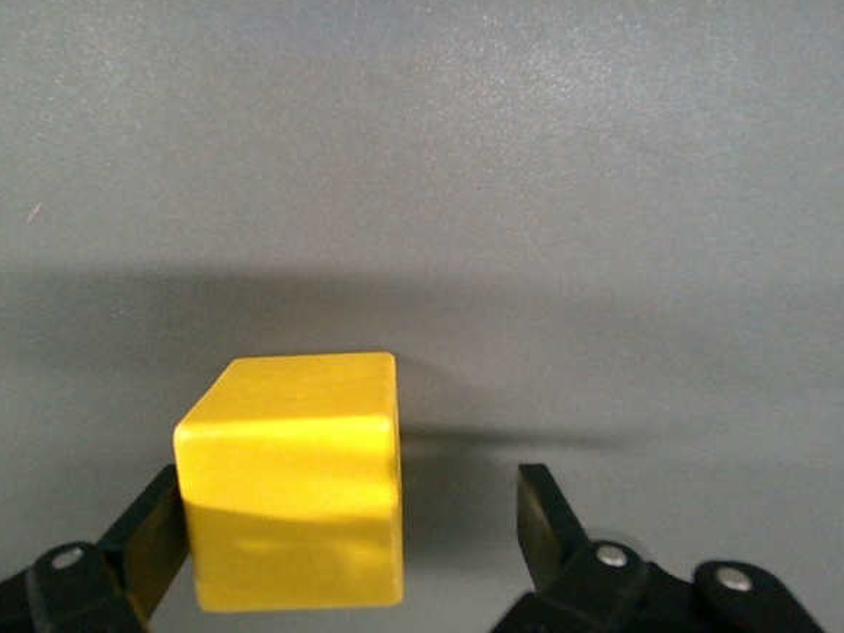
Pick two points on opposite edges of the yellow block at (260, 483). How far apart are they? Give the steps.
Physical size ≈ 4.8 cm
Opposite edges: (181, 487), (399, 478)
Size in the image = √((399 - 181)² + (487 - 478)²) = 218 px
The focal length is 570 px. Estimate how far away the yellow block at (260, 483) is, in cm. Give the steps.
Distance from the camera = focal length · physical size / size in the image = 570 · 4.8 / 218 = 12.6 cm
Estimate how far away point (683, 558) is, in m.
0.18
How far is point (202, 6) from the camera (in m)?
0.15
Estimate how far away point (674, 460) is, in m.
0.18
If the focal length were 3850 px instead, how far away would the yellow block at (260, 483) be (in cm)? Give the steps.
Distance from the camera = focal length · physical size / size in the image = 3850 · 4.8 / 218 = 84.8 cm
